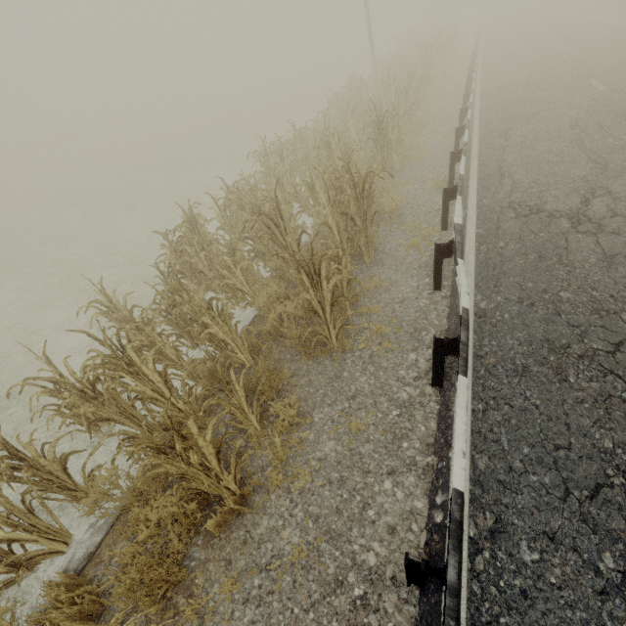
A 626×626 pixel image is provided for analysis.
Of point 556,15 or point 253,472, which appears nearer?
point 253,472

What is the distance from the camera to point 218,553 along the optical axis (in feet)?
10.4

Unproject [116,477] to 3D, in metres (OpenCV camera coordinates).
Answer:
(-2.44, 2.05, 3.89)

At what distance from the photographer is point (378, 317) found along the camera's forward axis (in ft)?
16.9

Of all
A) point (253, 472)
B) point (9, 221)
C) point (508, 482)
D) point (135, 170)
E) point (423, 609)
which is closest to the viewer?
point (423, 609)

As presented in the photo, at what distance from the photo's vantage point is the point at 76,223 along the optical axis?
16203 millimetres

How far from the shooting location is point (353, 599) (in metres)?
2.69

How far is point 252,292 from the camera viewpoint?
579 cm

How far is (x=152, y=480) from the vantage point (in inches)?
159

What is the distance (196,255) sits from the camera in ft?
21.6

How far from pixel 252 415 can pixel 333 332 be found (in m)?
1.57

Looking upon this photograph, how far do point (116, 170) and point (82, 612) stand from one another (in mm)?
29726

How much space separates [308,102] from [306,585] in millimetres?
32427

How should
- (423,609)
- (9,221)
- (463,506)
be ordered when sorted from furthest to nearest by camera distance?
(9,221), (423,609), (463,506)

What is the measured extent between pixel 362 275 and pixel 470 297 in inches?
79.9

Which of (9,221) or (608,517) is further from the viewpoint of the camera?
(9,221)

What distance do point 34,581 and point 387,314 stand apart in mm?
5802

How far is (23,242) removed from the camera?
1593 cm

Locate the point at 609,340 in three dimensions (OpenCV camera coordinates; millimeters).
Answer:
(3471, 326, 3660)

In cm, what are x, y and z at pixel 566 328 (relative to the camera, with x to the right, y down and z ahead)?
(319, 19, 394)

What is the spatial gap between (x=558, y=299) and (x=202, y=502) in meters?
5.20

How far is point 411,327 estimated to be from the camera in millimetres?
4828

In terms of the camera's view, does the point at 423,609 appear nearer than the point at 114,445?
Yes
